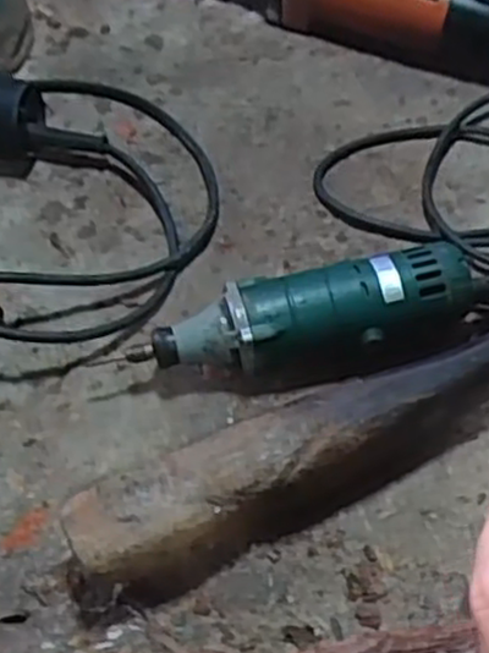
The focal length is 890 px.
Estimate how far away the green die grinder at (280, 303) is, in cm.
54.5
